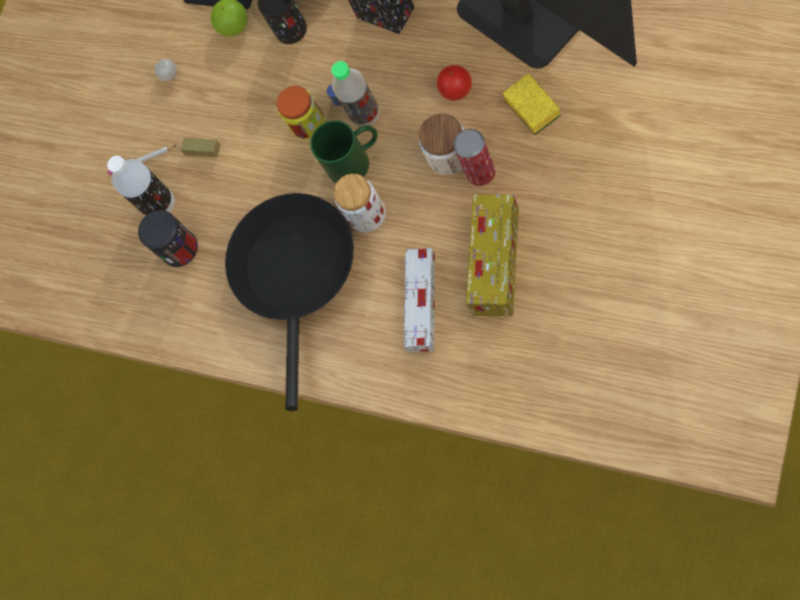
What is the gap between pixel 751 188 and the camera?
2.113 m

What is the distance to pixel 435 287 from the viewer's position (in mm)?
2186

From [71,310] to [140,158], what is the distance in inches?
12.54

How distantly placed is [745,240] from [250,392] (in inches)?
54.64

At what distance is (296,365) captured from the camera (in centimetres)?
213.8

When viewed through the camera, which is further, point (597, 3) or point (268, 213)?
point (268, 213)

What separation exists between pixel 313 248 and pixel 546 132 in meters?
0.467

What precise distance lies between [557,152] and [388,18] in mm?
410

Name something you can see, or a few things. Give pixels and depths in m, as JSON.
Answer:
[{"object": "can", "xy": [474, 157], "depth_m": 2.108}]

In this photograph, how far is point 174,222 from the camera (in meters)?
2.217

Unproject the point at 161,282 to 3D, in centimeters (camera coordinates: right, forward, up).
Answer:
(-44.2, 230.9, 3.2)

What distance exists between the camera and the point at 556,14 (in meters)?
2.209

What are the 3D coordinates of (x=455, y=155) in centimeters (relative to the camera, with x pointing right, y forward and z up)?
(9.7, 217.8, 25.2)

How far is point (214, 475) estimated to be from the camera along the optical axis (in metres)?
3.007

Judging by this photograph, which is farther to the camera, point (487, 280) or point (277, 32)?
point (277, 32)

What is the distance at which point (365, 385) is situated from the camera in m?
2.159

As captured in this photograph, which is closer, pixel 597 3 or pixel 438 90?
pixel 597 3

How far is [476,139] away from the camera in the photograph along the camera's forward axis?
210.7 cm
